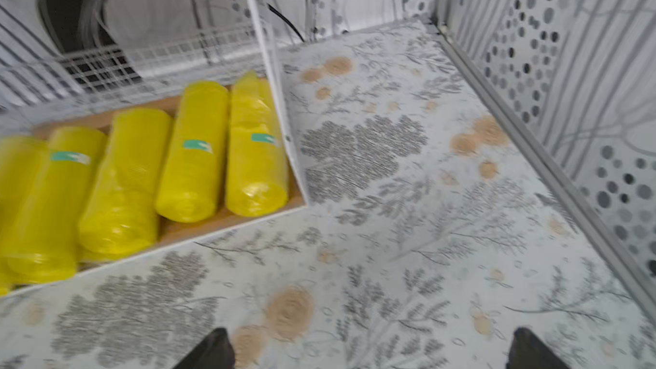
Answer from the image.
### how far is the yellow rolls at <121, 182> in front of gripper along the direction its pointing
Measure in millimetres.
176 millimetres

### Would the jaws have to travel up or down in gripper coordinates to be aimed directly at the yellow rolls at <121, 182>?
down

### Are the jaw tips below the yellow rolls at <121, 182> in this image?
yes

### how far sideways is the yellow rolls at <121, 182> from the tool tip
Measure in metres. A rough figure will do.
left by 0.21 metres

